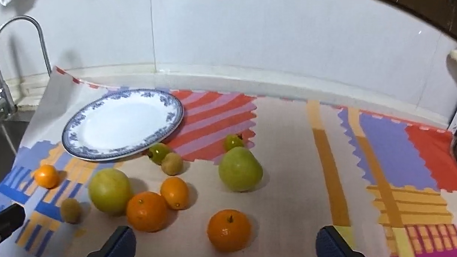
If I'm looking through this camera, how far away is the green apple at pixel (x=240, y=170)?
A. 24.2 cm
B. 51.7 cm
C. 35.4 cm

A

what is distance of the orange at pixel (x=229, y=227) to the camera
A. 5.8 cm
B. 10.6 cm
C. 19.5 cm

C

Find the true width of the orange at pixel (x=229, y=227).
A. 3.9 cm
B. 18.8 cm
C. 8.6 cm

A

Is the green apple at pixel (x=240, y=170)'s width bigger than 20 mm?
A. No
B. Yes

B

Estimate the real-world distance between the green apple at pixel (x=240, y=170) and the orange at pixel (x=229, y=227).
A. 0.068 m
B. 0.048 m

A

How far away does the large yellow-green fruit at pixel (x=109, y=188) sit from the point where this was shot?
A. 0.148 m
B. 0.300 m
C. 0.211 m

C

